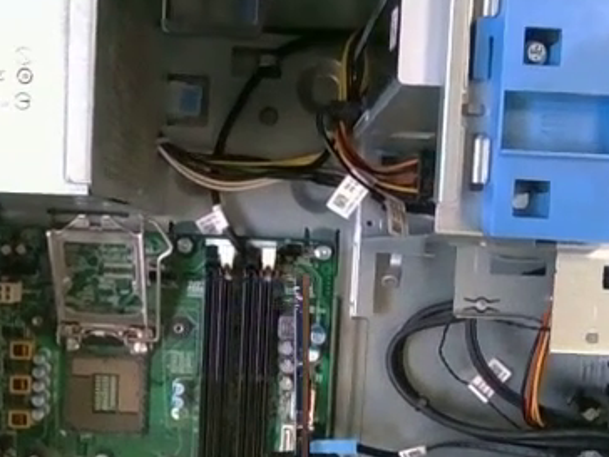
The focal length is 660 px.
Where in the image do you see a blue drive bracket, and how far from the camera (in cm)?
[556,86], 19.8 cm

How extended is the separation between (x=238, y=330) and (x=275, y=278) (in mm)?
33

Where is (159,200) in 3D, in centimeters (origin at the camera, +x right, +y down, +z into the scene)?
(-7.4, -1.4, 33.4)

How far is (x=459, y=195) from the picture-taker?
0.671 ft

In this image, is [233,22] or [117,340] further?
[117,340]

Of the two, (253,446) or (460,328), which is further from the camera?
(460,328)

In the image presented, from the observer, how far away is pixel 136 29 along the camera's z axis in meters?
0.270

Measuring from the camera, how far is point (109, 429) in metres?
0.336

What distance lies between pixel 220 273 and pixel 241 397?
0.066 m

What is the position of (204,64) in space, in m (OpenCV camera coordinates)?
(-0.053, -0.086, 0.356)

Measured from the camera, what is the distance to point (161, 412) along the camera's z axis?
341 mm

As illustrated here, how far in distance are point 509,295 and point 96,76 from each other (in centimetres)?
20.6

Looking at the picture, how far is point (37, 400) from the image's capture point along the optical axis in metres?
0.328

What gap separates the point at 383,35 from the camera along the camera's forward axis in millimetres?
238

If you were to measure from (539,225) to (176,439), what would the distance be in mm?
228

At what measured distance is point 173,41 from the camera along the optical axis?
355 mm

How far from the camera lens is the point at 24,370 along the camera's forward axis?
1.101 feet

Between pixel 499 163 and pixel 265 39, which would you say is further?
pixel 265 39
